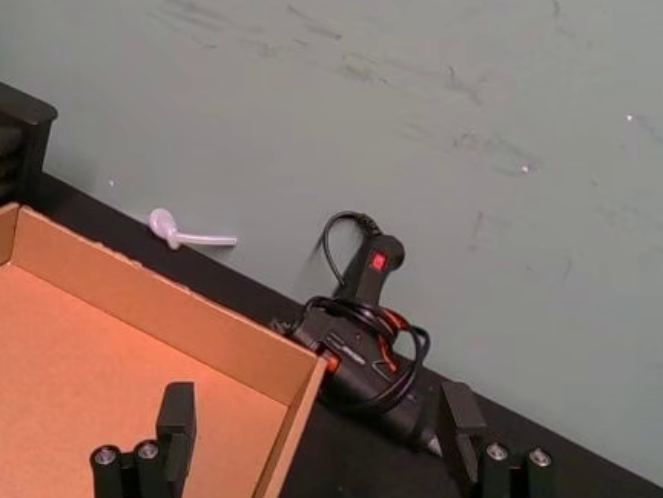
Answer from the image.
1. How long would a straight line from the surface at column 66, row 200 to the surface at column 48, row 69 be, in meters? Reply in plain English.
Straight-line distance, the surface at column 66, row 200 to the surface at column 48, row 69: 0.098 meters.
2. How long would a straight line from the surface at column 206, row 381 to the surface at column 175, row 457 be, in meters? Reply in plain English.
Straight-line distance, the surface at column 206, row 381 to the surface at column 175, row 457: 0.182 meters.
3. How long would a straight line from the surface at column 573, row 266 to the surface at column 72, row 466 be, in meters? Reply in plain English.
Straight-line distance, the surface at column 573, row 266 to the surface at column 72, row 466: 0.306 meters.
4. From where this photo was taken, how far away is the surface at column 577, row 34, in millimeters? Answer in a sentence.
The surface at column 577, row 34 is at a depth of 337 millimeters.
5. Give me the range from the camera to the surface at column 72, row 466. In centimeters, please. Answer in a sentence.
Along the camera's viewing axis, the surface at column 72, row 466 is 26.1 centimeters out.
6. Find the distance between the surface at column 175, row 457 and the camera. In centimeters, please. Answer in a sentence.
From the viewpoint of this photo, the surface at column 175, row 457 is 15.8 centimeters away.
